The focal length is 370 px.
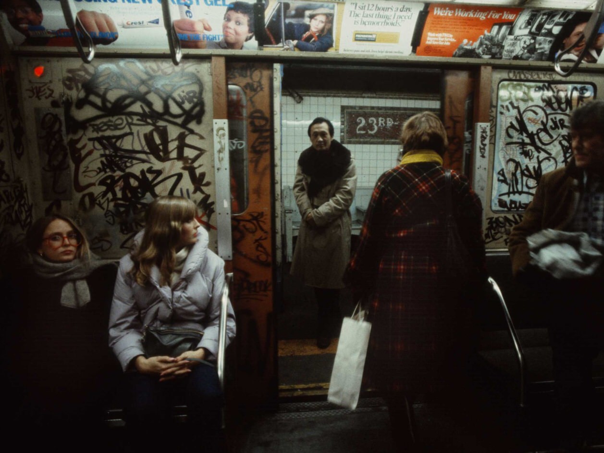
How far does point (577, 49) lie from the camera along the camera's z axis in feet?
9.64

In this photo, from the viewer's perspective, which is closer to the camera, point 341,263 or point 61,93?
point 61,93

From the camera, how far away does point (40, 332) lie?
2.21 m

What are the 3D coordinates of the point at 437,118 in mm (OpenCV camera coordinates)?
(798, -635, 2170)

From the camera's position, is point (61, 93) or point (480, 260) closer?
point (480, 260)

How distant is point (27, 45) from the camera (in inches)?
100

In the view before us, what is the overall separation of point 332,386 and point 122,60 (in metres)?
2.61

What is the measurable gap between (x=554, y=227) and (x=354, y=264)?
1142 mm

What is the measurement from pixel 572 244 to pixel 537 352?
2.36 meters

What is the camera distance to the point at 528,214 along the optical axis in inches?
88.0

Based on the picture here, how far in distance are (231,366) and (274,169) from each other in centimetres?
159

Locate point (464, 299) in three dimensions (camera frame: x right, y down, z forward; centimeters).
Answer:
(94, 42, 213)

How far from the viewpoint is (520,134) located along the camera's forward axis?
310cm

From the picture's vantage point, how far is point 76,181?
8.99ft

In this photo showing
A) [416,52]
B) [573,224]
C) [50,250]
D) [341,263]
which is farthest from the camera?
[341,263]

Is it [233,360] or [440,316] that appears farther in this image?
[233,360]

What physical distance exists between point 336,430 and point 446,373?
1.13 m

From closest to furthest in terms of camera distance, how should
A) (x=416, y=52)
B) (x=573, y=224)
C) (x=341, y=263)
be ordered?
1. (x=573, y=224)
2. (x=416, y=52)
3. (x=341, y=263)

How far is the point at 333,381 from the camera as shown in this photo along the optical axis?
2.11 meters

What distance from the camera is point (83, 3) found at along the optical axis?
252 centimetres

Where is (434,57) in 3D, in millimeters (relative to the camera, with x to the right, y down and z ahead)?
(1017, -1301, 2828)

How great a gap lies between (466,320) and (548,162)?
1894 mm

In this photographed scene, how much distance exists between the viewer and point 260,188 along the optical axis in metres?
2.88
